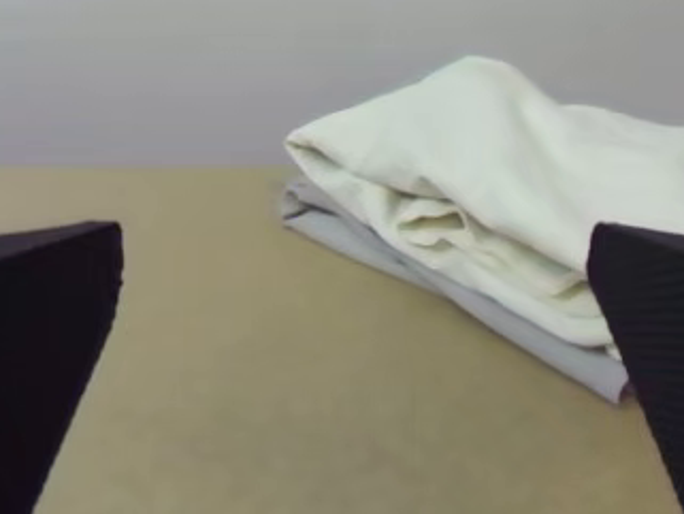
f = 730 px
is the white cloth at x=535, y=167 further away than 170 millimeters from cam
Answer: yes
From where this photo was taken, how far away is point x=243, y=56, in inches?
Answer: 24.7 inches
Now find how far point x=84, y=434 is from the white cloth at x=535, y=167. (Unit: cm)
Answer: 24.1 centimeters
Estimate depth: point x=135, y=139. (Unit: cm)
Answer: 66.3 centimeters
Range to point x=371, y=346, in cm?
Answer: 35.4 centimeters
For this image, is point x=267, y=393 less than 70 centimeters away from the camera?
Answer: yes
